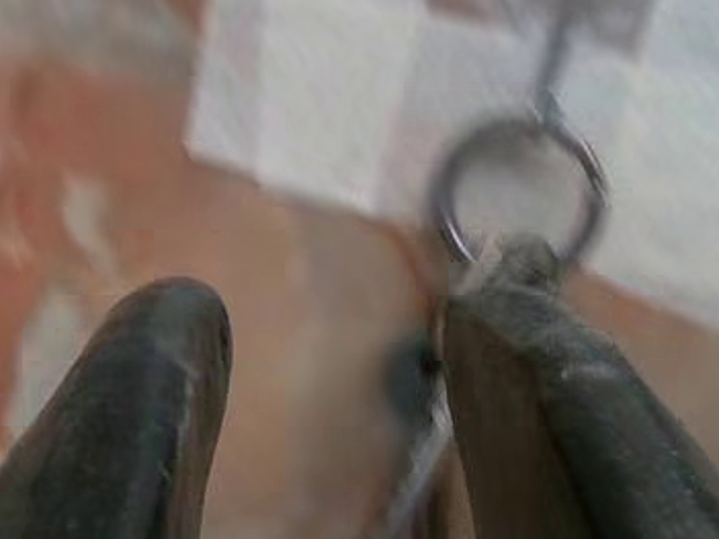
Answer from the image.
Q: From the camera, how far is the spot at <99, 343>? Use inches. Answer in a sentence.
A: That's 3.1 inches.
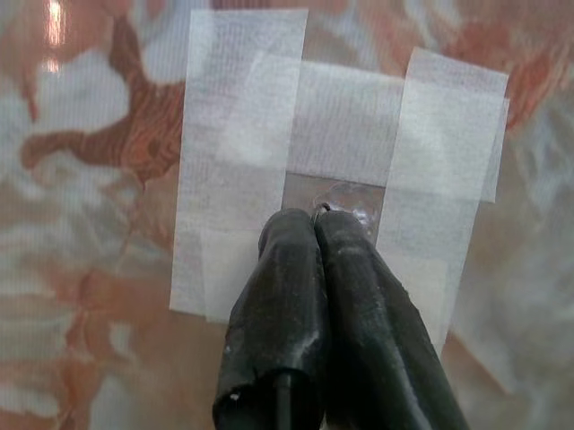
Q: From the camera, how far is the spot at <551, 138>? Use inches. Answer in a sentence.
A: That's 4.7 inches.
